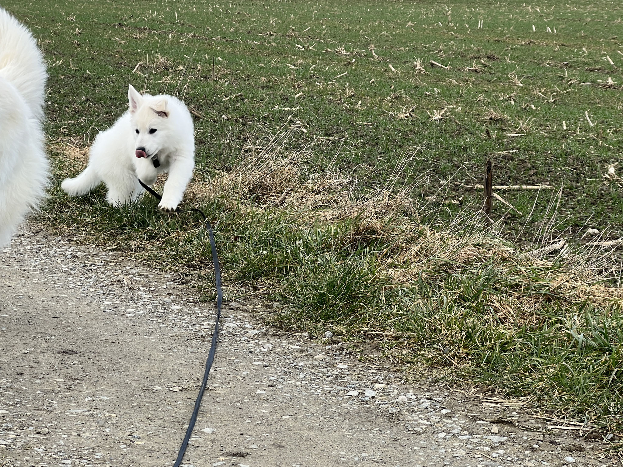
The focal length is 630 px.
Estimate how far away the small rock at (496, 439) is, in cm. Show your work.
Edges: (483, 436), (507, 438)
Physical size: about 11.8 cm
Size in pixels = sqrt((507 - 483)^2 + (438 - 436)^2) = 24 px
Depth = focal length * physical size / size in pixels = 630 * 11.8 / 24 = 309.8 cm
